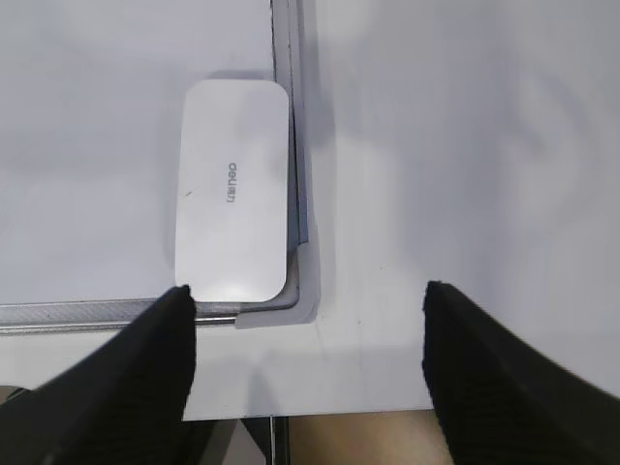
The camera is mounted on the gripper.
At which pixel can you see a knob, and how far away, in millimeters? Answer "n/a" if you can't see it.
n/a

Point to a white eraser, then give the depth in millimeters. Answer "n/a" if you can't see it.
[232, 191], 260 mm

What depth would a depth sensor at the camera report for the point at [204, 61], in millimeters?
The camera is separated from the point at [204, 61] by 296 mm.

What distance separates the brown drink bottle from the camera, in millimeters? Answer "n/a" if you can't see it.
n/a

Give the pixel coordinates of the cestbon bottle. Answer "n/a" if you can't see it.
n/a

